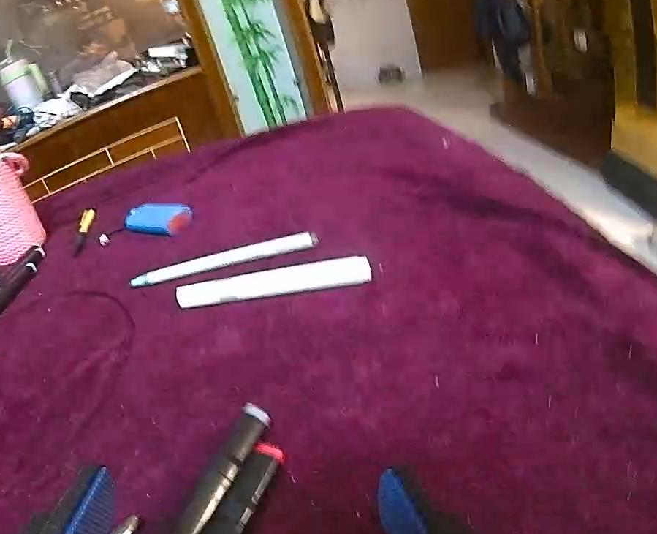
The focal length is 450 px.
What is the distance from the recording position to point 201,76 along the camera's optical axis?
3.504 ft

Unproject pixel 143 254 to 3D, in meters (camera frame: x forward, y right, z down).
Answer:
(0.376, -0.163, -0.015)

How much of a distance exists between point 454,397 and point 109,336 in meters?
0.23

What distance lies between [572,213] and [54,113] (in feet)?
3.82

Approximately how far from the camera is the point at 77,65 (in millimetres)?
1065

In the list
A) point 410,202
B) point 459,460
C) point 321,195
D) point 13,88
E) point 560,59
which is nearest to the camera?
point 459,460

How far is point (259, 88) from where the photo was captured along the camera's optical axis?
1.25 m

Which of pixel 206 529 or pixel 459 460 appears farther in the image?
pixel 459 460

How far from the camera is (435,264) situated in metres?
0.28

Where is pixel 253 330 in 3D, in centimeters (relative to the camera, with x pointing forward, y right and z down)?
(25.6, -4.3, 3.7)

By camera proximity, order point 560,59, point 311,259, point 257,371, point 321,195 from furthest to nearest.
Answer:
point 560,59 > point 321,195 > point 311,259 > point 257,371

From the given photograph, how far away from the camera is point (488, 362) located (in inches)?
8.07

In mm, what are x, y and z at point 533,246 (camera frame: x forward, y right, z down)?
(273, 134, -18)

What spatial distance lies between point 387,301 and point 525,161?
2350mm

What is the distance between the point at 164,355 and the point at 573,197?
6.864 ft

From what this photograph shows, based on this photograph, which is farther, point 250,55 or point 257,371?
point 250,55

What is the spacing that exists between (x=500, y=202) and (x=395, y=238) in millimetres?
87

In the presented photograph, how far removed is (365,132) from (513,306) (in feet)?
1.16

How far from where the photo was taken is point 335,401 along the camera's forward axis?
0.660 ft

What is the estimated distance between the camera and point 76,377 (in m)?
0.25

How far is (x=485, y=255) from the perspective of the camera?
280 mm

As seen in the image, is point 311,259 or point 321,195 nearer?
point 311,259

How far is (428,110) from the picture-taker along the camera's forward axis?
3.33 m
